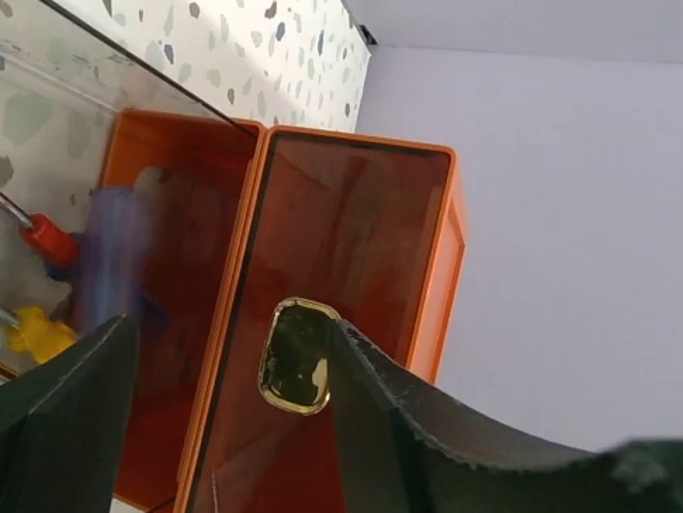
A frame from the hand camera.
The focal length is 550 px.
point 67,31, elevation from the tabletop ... 0.0 cm
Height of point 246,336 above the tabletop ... 8.7 cm
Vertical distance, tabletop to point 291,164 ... 9.0 cm
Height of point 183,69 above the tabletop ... 0.0 cm
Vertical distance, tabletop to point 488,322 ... 18.3 cm
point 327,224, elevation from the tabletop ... 10.9 cm
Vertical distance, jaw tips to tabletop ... 10.6 cm
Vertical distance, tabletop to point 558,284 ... 24.4 cm
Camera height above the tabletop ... 16.5 cm
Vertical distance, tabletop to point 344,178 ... 11.2 cm
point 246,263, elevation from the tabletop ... 8.0 cm
